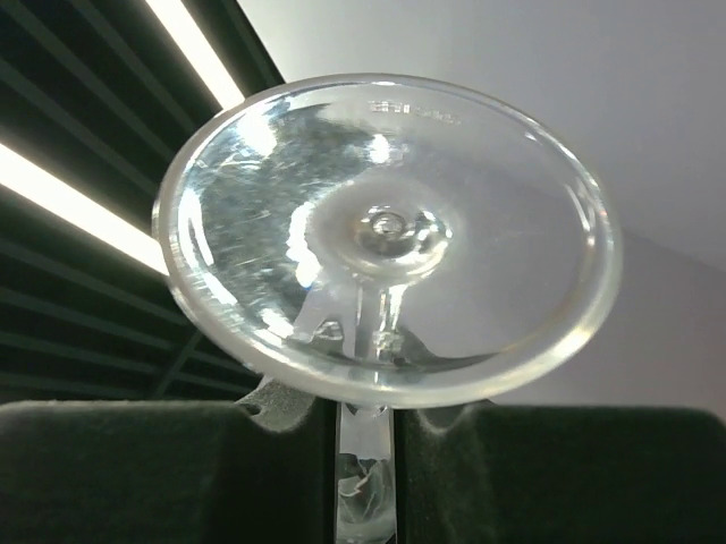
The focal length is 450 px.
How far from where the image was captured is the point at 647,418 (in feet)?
0.11

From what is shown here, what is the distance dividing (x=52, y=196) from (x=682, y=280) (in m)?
1.98

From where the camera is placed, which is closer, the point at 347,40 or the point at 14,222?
the point at 347,40

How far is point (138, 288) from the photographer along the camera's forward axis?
7.492 ft

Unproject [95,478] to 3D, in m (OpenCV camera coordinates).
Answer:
(-0.020, 0.014, 0.032)

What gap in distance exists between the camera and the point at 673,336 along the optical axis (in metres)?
0.76

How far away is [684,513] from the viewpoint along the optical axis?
1.18 inches

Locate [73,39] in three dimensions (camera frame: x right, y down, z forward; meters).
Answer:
(-1.130, -0.909, 1.672)

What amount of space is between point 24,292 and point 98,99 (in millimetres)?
865

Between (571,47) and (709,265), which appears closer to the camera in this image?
(571,47)

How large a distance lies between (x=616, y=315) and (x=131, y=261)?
213.0cm

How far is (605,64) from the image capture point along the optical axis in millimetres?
535

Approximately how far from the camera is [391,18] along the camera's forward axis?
660mm

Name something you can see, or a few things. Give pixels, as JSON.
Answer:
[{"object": "stem", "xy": [364, 448]}]

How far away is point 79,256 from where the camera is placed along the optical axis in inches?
77.74

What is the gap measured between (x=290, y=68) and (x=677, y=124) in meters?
0.73

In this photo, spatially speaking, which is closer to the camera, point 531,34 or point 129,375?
point 531,34

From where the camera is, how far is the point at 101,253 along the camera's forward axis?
2.06 meters
